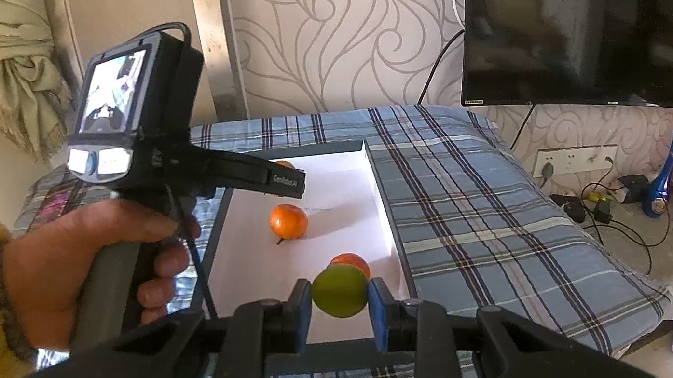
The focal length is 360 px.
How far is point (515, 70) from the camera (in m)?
0.65
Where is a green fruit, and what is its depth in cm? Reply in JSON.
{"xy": [339, 291], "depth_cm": 13.9}
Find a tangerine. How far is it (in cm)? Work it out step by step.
Location: (288, 222)
Endpoints: (269, 227), (308, 217)
Apparent span = sqrt((308 - 269)^2 + (227 - 217)^2) = 40 px
Physical span ≈ 4.0 cm
Depth = focal length * physical span / apparent span = 360 * 4.0 / 40 = 36.0 cm
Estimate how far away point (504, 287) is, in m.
0.29
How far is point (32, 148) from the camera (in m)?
0.54
